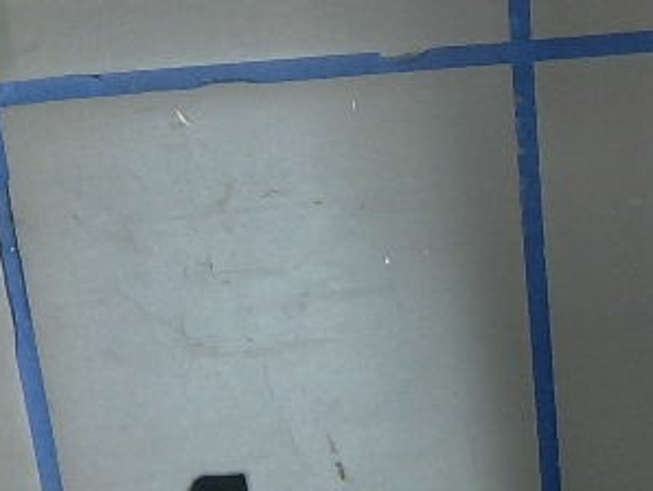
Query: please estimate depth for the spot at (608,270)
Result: About 46.9 cm.
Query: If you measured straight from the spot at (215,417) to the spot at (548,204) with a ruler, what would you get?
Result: I get 18.7 cm.
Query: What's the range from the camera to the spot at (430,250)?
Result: The camera is 47.4 cm from the spot at (430,250).
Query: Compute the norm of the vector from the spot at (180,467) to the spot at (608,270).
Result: Close to 22.4 cm.
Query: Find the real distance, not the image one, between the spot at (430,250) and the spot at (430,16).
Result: Best guess: 10.6 cm.
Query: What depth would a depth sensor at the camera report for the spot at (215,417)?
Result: Estimated at 50.0 cm.
